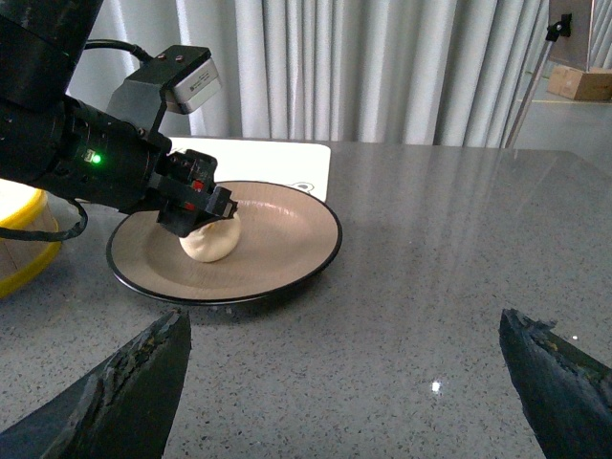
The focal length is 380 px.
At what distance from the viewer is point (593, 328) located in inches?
13.02

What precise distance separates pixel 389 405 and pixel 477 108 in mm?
662

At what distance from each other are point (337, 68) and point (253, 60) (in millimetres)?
155

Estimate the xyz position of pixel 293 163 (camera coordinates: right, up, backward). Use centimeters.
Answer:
(-2.3, 12.2, -66.3)

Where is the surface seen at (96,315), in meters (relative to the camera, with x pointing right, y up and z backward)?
(-0.188, -0.073, -0.339)

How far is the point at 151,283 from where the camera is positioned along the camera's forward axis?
315 mm

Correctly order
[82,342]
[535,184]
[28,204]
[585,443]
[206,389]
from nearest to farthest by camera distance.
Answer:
[585,443]
[206,389]
[82,342]
[28,204]
[535,184]

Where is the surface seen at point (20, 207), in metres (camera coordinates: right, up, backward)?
(-0.277, 0.025, -0.366)

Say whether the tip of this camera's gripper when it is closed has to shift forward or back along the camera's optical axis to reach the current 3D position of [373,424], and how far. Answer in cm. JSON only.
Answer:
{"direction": "forward", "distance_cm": 15.0}

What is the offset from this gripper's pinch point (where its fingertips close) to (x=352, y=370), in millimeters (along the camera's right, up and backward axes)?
(27, -81, -188)

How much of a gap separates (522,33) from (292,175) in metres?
0.47

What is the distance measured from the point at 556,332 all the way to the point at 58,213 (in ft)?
1.92

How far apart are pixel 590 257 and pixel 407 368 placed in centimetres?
29.0

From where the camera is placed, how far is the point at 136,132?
25.6 centimetres

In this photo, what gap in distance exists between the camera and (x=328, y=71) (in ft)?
2.33

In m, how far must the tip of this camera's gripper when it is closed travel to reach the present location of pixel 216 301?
0.21

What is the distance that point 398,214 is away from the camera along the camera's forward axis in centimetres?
51.2

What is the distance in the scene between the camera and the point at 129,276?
0.32m

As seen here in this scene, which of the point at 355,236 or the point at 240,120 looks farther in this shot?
the point at 240,120

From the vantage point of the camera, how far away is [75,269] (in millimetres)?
396

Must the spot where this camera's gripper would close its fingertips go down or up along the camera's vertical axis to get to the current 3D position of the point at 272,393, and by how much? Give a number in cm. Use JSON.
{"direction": "down", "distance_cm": 9.1}

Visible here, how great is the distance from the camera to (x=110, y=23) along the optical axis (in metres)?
0.73

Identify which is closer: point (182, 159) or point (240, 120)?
point (182, 159)

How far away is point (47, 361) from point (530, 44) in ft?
2.73

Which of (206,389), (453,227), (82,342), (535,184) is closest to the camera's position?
(206,389)

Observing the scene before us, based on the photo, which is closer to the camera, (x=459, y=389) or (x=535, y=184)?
(x=459, y=389)

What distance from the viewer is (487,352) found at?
1.004 ft
